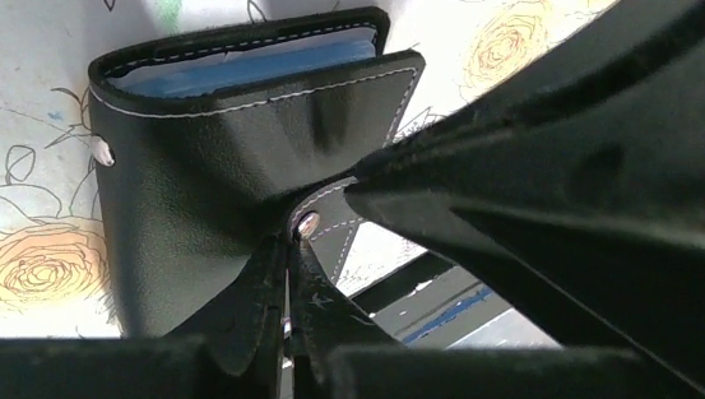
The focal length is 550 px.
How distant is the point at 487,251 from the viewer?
4.60 inches

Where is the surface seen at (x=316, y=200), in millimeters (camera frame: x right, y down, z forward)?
(-10, 0, 145)

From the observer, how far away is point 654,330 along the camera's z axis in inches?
3.47

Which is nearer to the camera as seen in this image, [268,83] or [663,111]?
[663,111]

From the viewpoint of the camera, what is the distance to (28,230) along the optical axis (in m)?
0.123

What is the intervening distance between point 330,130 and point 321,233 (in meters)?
0.040

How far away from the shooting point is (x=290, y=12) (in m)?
0.118

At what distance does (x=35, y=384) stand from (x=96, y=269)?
0.415ft

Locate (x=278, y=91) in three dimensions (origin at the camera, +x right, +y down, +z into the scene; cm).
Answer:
(-1.6, -2.3, 11.3)

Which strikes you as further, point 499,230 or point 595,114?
point 499,230

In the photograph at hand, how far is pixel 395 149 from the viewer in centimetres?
11.9

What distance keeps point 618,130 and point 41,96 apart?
98 mm

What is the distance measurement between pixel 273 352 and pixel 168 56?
64mm

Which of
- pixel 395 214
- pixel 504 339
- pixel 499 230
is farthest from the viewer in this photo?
pixel 504 339

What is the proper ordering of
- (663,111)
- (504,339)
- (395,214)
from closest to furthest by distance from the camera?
(663,111), (395,214), (504,339)

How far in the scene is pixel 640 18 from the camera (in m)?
0.071

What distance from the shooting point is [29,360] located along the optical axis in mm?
31

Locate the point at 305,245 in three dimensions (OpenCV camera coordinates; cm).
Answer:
(-1.2, 1.1, 13.3)

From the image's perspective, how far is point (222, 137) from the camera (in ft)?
0.363

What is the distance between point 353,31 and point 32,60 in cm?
7.0

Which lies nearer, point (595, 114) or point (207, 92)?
point (595, 114)

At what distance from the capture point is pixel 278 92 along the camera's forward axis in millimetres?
113
